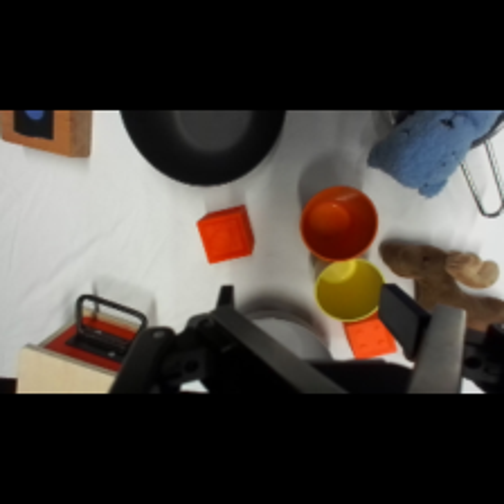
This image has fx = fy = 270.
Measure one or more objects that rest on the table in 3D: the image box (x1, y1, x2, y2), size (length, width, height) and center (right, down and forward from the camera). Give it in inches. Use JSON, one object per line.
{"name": "orange cup", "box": [302, 187, 378, 261], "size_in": [3.3, 2.9, 3.0], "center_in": [3.9, -1.5, 13.1]}

